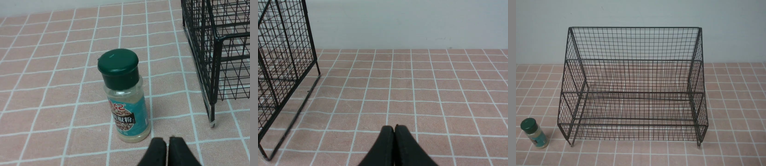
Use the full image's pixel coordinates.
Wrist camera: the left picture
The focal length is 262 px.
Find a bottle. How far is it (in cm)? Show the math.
Location: (125, 97)
Edges: (108, 100), (143, 90)
Apparent span = √((143 − 108)² + (100 − 90)²) = 36 px
Real span ≈ 3.4 cm
Distance = focal length × real span / apparent span = 262 × 3.4 / 36 = 24.7 cm
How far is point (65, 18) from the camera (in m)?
0.514
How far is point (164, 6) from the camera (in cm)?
52.5
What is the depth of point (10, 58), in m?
0.423
